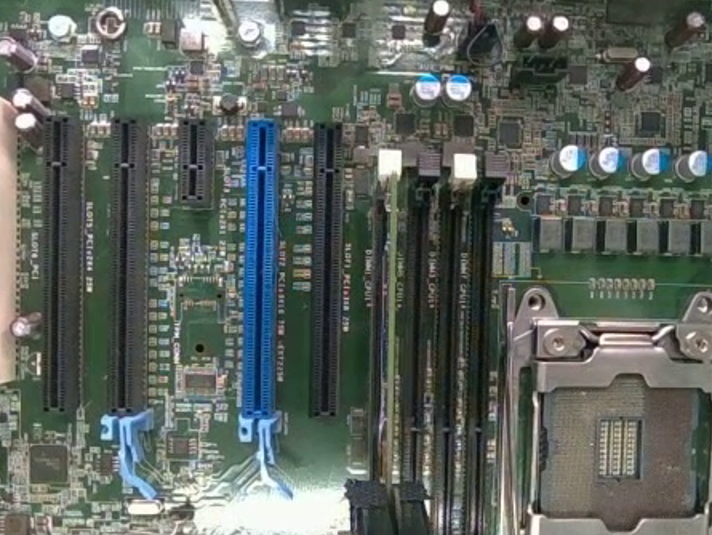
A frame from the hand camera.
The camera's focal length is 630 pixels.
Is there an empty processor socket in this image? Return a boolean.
True
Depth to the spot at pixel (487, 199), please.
Approx. 19.4 centimeters
